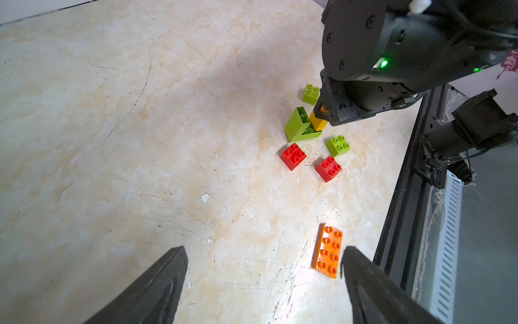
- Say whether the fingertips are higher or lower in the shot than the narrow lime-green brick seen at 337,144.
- In the shot, the fingertips appear lower than the narrow lime-green brick seen at 337,144.
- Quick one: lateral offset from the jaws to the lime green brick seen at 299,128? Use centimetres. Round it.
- Probably 6 cm right.
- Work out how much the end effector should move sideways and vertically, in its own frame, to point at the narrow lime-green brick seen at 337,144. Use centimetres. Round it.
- The gripper should go 14 cm right and 5 cm down.
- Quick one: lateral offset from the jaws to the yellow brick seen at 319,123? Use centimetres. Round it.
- Probably 10 cm right.
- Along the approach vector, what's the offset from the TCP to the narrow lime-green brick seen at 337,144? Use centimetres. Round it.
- 25 cm or so.
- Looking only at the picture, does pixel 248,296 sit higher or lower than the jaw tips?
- Pixel 248,296 is lower in the picture.
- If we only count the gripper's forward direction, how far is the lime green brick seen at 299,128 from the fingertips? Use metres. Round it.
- Something like 0.23 m.
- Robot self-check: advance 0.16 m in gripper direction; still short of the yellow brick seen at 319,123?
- Yes.
